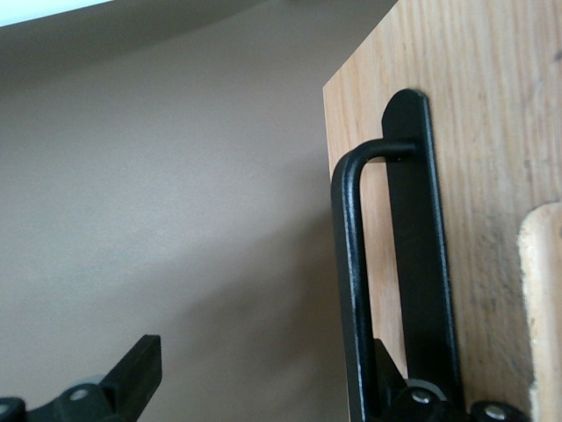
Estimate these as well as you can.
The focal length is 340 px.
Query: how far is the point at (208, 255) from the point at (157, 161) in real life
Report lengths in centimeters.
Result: ~11.1 cm
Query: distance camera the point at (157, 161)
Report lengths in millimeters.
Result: ~351 mm
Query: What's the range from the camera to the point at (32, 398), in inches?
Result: ~12.2 in
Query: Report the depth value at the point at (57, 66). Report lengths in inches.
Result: ~13.1 in
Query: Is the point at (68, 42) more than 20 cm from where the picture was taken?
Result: yep
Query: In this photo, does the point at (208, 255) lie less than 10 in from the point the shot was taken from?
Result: nope
